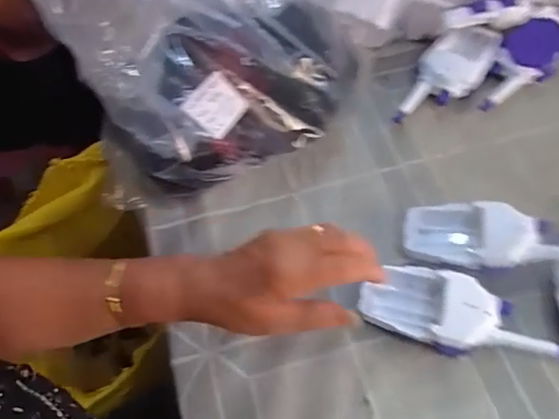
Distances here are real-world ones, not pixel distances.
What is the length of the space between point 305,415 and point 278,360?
48mm

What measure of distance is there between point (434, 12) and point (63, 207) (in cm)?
49.0

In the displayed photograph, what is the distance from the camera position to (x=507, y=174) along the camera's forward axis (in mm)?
495

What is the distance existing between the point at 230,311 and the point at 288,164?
0.195m

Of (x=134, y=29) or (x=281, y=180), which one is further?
(x=281, y=180)

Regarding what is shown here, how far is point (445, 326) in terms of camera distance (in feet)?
1.268

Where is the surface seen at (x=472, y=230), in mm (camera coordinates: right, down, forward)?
(172, 19, 437)

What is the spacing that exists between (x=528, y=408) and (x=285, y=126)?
313 mm

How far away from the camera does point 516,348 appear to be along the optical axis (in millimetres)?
388

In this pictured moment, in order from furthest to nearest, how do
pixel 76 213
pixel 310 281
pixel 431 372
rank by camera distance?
pixel 76 213 → pixel 431 372 → pixel 310 281

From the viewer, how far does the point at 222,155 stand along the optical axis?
42.0cm

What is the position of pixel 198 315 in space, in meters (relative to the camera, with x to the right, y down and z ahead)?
(-0.059, 0.078, 0.360)

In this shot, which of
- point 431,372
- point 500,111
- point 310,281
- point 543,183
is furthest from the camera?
point 500,111

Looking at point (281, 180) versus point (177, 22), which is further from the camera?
point (281, 180)

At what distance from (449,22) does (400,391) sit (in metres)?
0.407

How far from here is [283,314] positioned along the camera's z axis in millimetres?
346

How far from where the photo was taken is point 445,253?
17.01 inches

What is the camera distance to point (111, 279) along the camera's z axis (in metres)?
0.381

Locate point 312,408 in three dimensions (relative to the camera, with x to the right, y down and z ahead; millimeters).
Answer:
(26, 158, 386)

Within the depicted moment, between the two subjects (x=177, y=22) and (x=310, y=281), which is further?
(x=177, y=22)

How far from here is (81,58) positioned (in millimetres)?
425

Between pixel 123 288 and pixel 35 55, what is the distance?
0.574 metres

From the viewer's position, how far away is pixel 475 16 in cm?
54.8
